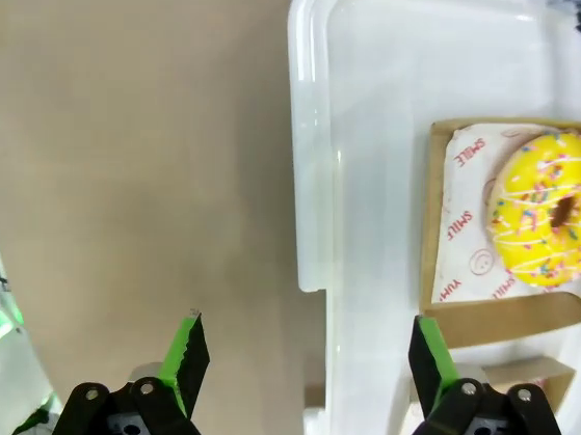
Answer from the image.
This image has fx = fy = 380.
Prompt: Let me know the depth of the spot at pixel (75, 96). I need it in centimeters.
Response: 20.0 cm.

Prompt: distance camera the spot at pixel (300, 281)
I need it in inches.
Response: 7.9 in.

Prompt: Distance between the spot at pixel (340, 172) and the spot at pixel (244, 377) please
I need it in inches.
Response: 6.5 in.

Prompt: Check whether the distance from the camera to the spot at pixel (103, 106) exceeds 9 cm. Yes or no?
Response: Yes.

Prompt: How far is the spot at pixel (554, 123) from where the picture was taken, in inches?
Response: 6.4 in.

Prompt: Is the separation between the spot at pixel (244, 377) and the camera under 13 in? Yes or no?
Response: Yes.

